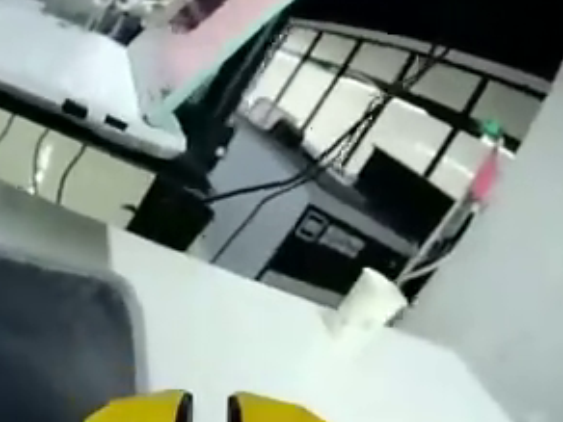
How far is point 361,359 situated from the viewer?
18.51 inches

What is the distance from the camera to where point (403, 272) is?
8.225ft

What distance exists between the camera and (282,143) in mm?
2629

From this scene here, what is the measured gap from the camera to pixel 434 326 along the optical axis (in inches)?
94.00

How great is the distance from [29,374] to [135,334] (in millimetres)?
75

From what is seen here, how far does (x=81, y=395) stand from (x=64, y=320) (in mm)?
48

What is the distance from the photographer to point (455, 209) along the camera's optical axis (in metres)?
2.41

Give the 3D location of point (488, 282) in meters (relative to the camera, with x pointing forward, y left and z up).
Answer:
(2.246, -1.276, -0.419)

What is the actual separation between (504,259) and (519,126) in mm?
1485

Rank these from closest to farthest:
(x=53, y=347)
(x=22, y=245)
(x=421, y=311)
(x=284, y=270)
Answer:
(x=53, y=347) → (x=22, y=245) → (x=284, y=270) → (x=421, y=311)

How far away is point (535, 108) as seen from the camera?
2984 mm

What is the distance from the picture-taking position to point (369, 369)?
463 millimetres

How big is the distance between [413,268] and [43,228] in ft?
8.05

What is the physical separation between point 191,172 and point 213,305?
0.15 metres

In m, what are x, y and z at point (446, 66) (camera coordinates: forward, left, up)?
(3.861, -1.775, 1.457)

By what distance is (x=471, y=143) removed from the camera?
3408mm

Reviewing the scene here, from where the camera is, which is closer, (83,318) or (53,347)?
(53,347)

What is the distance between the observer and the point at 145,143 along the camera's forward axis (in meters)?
0.22

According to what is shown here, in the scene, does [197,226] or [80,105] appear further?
[197,226]

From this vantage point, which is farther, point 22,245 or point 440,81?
point 440,81

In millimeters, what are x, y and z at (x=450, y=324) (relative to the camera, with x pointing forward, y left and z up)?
(2324, -1065, -682)

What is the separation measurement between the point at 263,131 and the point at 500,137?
2121 millimetres

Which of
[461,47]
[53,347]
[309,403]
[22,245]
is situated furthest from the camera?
[461,47]
